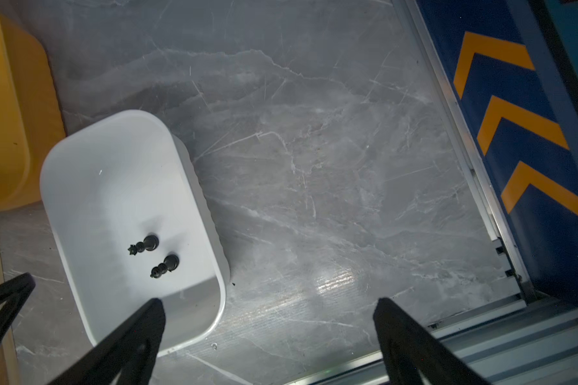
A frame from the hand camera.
Compute the distance along the gripper's forward axis from the finger tips to the yellow tub at (23, 122). Give it in cm. A rough figure will do. Answer: About 19cm.
Give me the in-plane correction for aiming the gripper at the yellow tub at (23, 122). Give it in cm. A rough figure will do. Answer: 28cm left / 4cm up.
